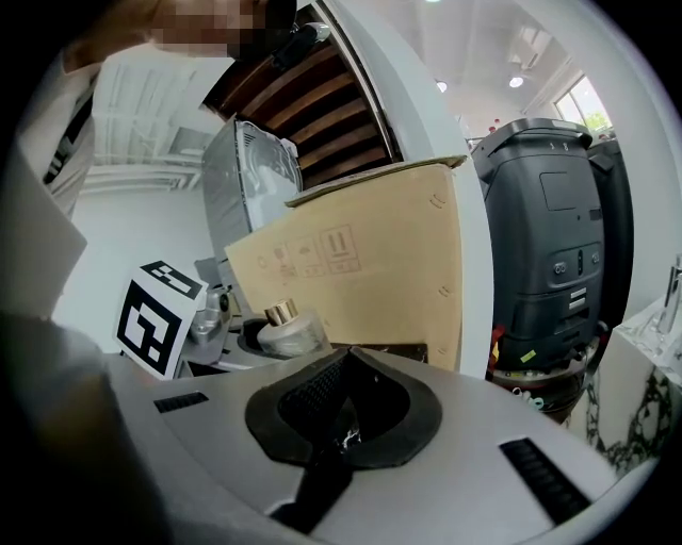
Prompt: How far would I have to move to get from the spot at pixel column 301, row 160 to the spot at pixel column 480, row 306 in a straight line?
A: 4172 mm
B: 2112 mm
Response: B

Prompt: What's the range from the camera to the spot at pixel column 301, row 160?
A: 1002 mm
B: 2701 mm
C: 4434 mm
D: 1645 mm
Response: D

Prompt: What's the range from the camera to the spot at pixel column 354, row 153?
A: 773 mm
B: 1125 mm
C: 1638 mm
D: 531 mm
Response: C

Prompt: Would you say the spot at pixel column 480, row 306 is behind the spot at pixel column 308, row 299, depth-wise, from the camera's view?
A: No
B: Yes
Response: B

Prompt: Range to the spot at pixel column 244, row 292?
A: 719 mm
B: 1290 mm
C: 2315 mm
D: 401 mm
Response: D

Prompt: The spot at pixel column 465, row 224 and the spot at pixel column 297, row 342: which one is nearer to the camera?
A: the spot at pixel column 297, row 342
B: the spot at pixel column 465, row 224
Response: A

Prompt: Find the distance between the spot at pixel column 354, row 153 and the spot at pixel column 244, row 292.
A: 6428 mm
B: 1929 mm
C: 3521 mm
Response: B

